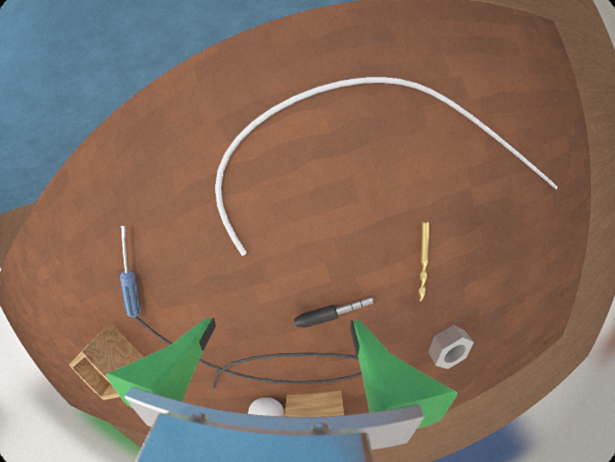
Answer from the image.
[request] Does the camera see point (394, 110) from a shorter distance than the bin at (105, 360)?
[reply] yes
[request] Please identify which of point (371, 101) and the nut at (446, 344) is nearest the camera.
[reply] point (371, 101)
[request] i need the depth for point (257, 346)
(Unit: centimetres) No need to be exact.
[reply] 19 cm
